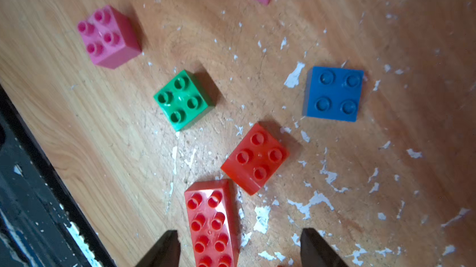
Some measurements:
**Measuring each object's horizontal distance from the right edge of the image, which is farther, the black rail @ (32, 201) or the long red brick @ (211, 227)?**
the black rail

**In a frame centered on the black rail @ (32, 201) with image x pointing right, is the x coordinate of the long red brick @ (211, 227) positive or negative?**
positive

